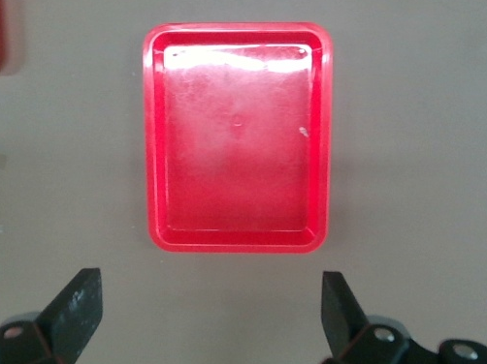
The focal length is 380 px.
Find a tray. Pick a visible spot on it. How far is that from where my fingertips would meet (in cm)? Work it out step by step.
Where the fingertips would meet: at (215, 279), depth: about 16.4 cm
Tray: at (238, 152), depth: about 57.2 cm
Ahead = object depth - fingertip depth = 57.2 - 16.4 = 40.8 cm
Right of the fingertips: about 0.8 cm
Down from the fingertips: about -4.5 cm
Distance = sqrt(ahead^2 + right^2 + down^2) = sqrt(40.8^2 + 0.8^2 + (-4.5)^2) = 41.1 cm
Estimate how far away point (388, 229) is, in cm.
57.9
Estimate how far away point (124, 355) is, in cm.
61.8
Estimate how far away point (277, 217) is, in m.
0.58
